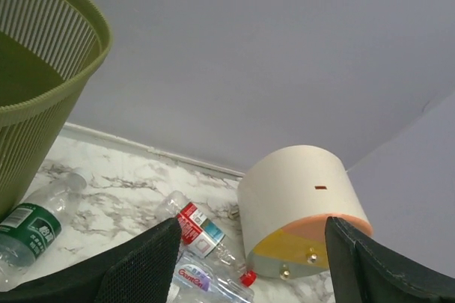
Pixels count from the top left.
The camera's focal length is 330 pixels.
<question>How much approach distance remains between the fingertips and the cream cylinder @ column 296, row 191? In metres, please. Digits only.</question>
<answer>0.269</answer>
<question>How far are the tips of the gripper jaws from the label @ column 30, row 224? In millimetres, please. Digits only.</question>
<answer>392</answer>
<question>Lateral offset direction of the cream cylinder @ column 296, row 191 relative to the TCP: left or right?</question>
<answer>right</answer>
